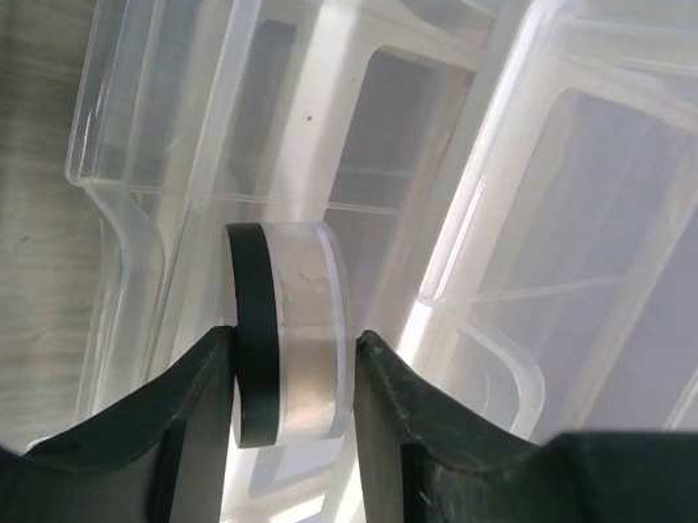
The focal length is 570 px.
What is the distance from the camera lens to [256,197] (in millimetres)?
257

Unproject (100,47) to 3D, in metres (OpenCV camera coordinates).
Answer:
(-0.087, -0.075, 0.193)

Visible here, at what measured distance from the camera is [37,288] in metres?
0.214

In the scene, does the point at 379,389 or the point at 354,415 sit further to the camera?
the point at 354,415

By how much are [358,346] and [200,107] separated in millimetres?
139

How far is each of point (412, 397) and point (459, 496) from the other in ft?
0.148

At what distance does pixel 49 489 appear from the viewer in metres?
0.042

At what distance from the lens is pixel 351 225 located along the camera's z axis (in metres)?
0.306

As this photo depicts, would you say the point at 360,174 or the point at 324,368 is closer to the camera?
the point at 324,368

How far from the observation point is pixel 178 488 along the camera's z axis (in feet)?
0.249

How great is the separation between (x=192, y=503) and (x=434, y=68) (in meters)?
0.248

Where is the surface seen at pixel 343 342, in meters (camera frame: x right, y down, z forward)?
(-0.002, 0.019, 0.135)

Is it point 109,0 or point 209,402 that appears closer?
point 209,402

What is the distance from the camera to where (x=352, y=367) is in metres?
0.137

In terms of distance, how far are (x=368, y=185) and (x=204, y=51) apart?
0.370 feet

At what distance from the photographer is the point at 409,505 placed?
7.2 cm

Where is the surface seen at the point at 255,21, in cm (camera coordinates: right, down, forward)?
(-3.7, -9.5, 22.3)

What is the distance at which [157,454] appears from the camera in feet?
0.224

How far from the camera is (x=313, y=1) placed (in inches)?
9.14

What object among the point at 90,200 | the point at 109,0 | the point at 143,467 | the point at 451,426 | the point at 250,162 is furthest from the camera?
the point at 250,162

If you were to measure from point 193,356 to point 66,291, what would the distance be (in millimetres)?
135

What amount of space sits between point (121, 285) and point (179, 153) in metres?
0.062

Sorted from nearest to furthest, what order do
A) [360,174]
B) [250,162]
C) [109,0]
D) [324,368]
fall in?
[324,368], [109,0], [250,162], [360,174]
